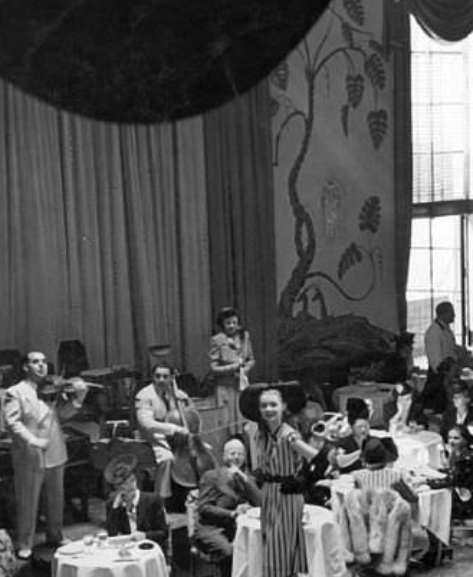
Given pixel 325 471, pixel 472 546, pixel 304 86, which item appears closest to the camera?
pixel 304 86

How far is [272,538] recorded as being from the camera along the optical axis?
24.9 feet

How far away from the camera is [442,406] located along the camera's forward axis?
26.1 ft

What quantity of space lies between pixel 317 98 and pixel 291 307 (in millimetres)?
935

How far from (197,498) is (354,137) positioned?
2254 millimetres

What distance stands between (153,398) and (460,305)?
2250mm

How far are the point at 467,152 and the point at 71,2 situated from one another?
10.1 ft

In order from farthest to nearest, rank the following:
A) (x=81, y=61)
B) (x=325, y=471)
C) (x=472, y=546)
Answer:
(x=472, y=546) > (x=325, y=471) > (x=81, y=61)

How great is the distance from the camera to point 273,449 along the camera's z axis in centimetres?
715

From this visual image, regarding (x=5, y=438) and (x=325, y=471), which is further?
(x=325, y=471)

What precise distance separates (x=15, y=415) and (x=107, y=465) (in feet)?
2.94

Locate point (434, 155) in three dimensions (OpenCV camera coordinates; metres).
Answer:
(0.99, -0.66, 7.33)

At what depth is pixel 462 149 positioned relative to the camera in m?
7.55

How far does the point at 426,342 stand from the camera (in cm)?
724

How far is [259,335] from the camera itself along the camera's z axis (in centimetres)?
618

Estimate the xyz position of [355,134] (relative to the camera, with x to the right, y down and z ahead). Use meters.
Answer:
(0.57, -0.73, 6.99)

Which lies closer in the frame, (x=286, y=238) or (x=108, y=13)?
(x=108, y=13)

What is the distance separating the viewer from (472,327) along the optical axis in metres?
7.51

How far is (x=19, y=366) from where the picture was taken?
211 inches

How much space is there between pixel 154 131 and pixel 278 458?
7.77 feet

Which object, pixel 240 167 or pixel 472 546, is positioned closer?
pixel 240 167

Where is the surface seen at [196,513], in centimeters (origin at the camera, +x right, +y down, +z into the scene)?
(-23, 129, 841)

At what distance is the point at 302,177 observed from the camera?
262 inches
